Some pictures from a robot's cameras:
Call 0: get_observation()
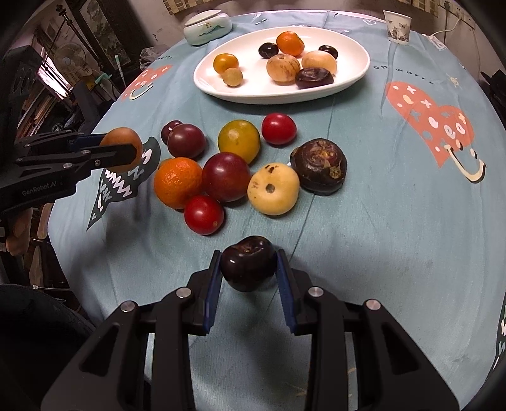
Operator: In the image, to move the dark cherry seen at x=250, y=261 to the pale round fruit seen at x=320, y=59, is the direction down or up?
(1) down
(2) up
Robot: 2
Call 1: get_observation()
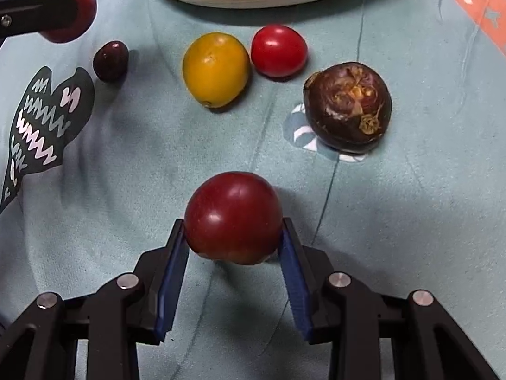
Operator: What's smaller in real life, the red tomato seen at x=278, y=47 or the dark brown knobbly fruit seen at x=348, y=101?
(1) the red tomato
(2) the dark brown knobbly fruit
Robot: 1
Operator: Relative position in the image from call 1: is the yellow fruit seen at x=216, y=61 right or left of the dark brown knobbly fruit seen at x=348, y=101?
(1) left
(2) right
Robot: 1
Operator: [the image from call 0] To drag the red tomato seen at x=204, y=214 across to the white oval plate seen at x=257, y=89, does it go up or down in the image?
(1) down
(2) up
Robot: 2
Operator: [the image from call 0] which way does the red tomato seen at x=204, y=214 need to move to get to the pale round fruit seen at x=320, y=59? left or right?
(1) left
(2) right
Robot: 2
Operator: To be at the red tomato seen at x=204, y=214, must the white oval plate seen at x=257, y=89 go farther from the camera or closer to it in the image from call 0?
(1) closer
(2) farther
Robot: 1
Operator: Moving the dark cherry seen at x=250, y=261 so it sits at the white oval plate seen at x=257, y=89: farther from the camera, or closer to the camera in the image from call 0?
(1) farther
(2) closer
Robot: 1
